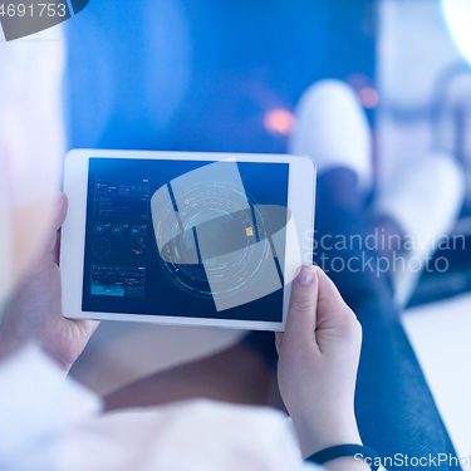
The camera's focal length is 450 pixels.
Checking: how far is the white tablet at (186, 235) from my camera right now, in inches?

13.9 inches

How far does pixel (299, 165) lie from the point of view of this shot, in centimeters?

34.1 centimeters

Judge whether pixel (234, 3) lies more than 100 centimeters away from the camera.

no

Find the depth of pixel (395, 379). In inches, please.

16.4 inches

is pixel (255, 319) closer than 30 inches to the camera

yes

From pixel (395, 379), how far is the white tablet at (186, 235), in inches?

9.2 inches

